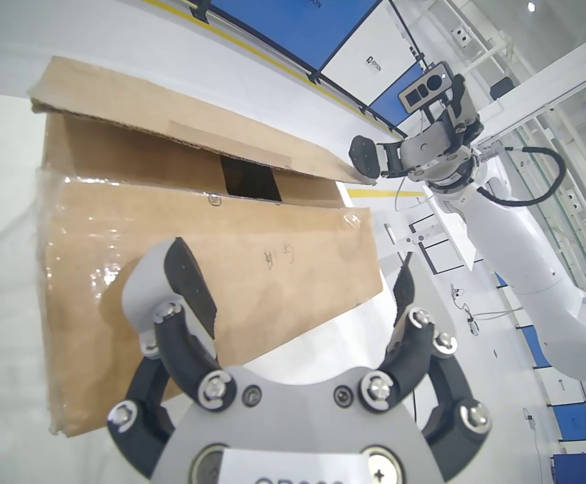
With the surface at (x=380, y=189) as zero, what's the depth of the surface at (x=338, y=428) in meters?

about -2.69 m

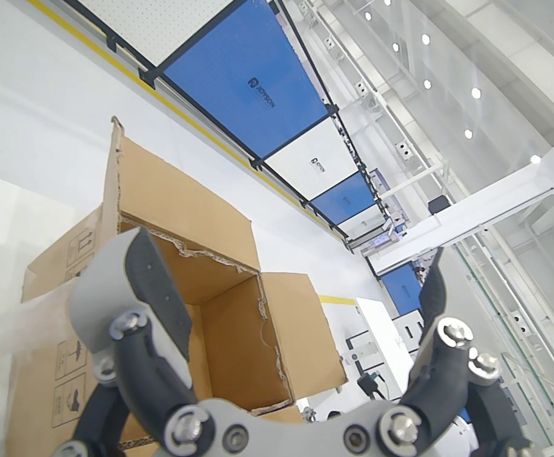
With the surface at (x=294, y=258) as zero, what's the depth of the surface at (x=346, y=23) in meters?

about 4.15 m

